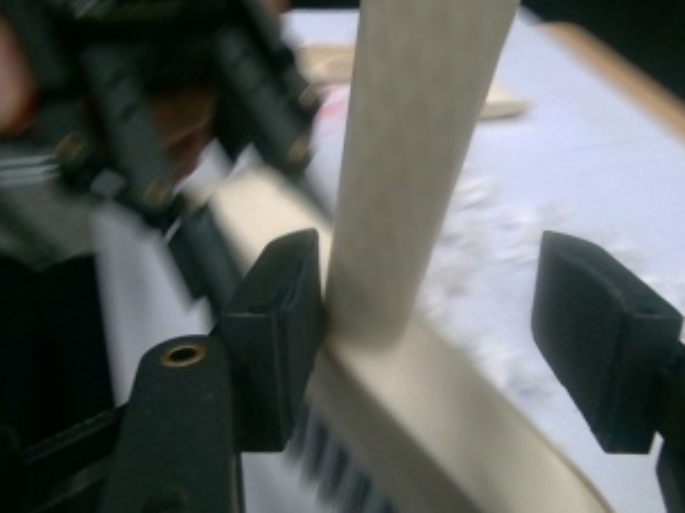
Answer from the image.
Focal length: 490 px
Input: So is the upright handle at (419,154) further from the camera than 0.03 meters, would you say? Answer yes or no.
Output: yes
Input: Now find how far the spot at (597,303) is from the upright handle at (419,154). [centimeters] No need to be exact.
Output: 4 centimeters or so.
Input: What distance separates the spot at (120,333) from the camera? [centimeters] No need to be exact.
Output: It's 25 centimeters away.
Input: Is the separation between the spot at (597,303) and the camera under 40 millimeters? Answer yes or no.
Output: no
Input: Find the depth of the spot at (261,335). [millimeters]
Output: I'd estimate 71 millimeters.
